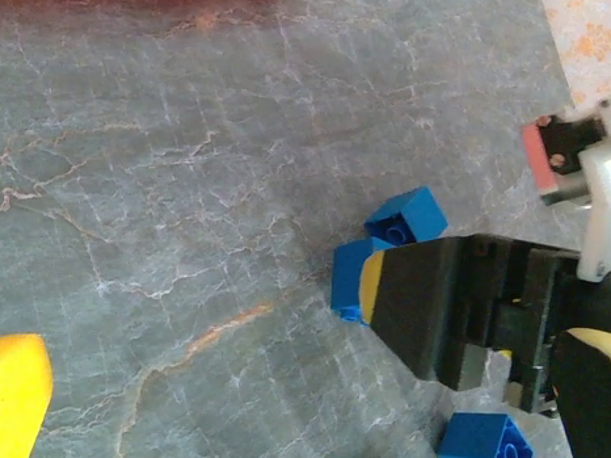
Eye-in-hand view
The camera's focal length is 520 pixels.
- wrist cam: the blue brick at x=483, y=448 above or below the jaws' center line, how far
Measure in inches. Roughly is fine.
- down by 8 inches
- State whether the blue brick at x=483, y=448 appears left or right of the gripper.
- right
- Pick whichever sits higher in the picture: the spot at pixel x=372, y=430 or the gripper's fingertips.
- the gripper's fingertips
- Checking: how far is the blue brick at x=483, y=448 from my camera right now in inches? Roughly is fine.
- 12 inches
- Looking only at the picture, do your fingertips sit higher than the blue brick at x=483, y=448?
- yes
